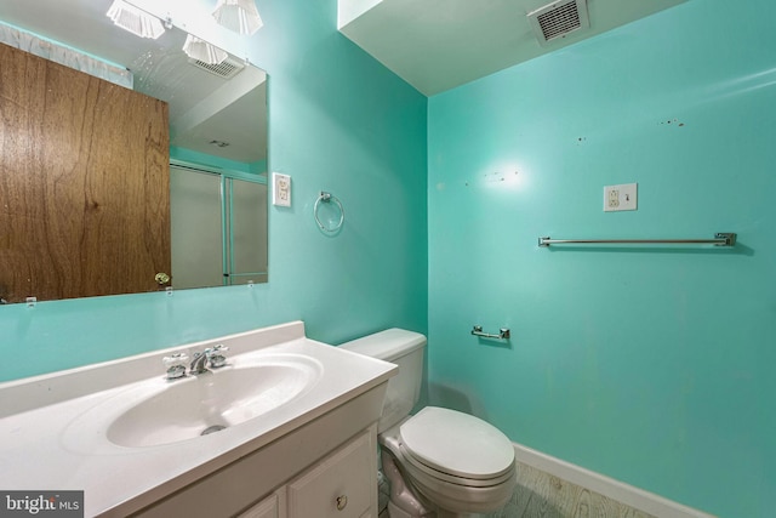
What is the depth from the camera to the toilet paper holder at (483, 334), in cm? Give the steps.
Edge pixels: (470, 330), (510, 334)
True size parallel to the image plane: about 22.8 cm
Size in the image = sqrt((510 - 470)^2 + (334 - 330)^2) = 40 px
Focal length: about 300 px
Depth = focal length * true size / size in the image = 300 * 22.8 / 40 = 171.0 cm
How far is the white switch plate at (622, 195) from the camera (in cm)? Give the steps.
Edge pixels: (603, 197), (637, 197)
True size parallel to the image plane: about 15.7 cm
Size in the image = 637 - 603 = 34 px
Depth = focal length * true size / size in the image = 300 * 15.7 / 34 = 138.5 cm
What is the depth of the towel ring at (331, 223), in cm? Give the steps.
Edge pixels: (328, 192), (328, 235)
True size parallel to the image plane: about 19.2 cm
Size in the image = 235 - 192 = 43 px
Depth = focal length * true size / size in the image = 300 * 19.2 / 43 = 134.0 cm
